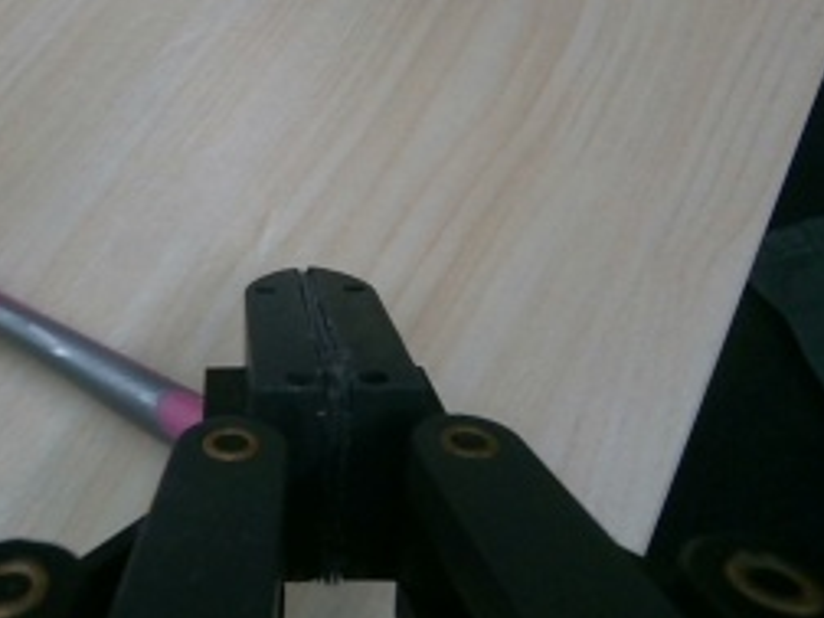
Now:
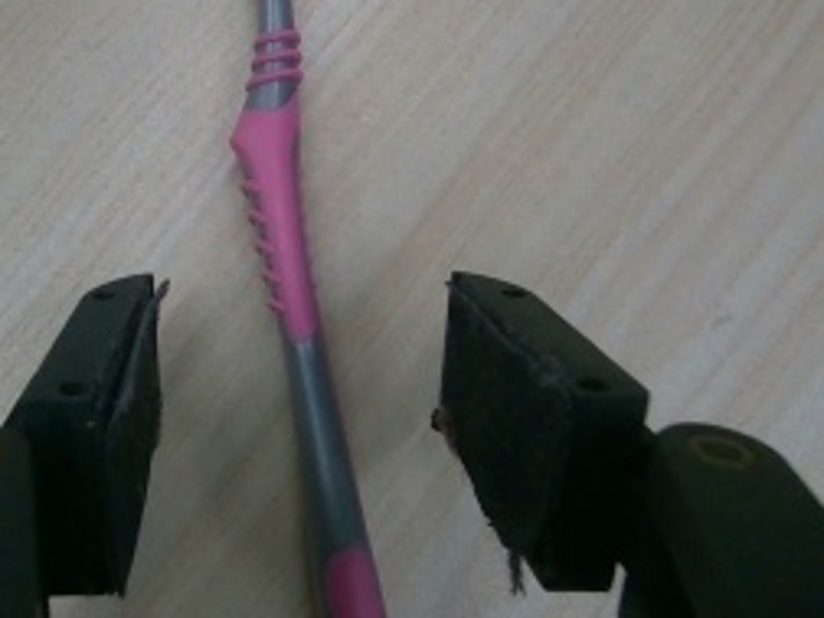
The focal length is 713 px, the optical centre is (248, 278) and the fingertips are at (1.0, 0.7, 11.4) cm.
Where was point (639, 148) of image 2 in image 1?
[270, 166]
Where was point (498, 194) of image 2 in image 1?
[139, 215]
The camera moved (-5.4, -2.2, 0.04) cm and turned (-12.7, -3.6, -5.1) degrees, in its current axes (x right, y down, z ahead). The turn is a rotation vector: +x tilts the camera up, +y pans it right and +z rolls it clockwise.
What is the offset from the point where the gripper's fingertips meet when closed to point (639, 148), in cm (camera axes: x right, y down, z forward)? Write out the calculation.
Same point in image 1: (270, 166)
Lens distortion: small
Corrected for the turn = (270, 166) rotated by (12.7, 3.6, 5.1) degrees = (336, -1)
Disparity in x = 336 - 639 = -303 px
Pixels from centre = 336 - 248 = 88 px
Depth = (focal length * move right - pixels from centre * move ahead) / disparity = (713 * (-5.4) - 88 * 0.04) / (-303) = (-3850.2 - 3.52) / (-303) = -3853.72 / (-303) = 12.7 cm
Right of the camera = (x - centre x) * depth / focal length = (639 - 248) * 12.7 / 713 = 7.0 cm
Down from the camera = (y - centre y) * depth / focal length = (148 - 278) * 12.7 / 713 = -2.3 cm
Offset = (right, down, depth) - fingertips = (7.0, -2.3, 12.7) - (1.0, 0.7, 11.4) = (6.0, -3.0, 1.3) cm
Is that point where the fingertips would close? no
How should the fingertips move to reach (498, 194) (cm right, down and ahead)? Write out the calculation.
Same point in image 1: (139, 215)
Lens distortion: small
Corrected for the turn = (139, 215) rotated by (12.7, 3.6, 5.1) degrees = (194, 43)
Disparity in x = 194 - 498 = -304 px
Pixels from centre = 194 - 248 = -54 px
Depth = (focal length * move right - pixels from centre * move ahead) / disparity = (713 * (-5.4) - (-54) * 0.04) / (-304) = (-3850.2 - (-2.16)) / (-304) = -3848.04 / (-304) = 12.7 cm
Right of the camera = (x - centre x) * depth / focal length = (498 - 248) * 12.7 / 713 = 4.5 cm
Down from the camera = (y - centre y) * depth / focal length = (194 - 278) * 12.7 / 713 = -1.5 cm
Offset = (right, down, depth) - fingertips = (4.5, -1.5, 12.7) - (1.0, 0.7, 11.4) = (3.5, -2.2, 1.3) cm
Is that point where the fingertips would close? no
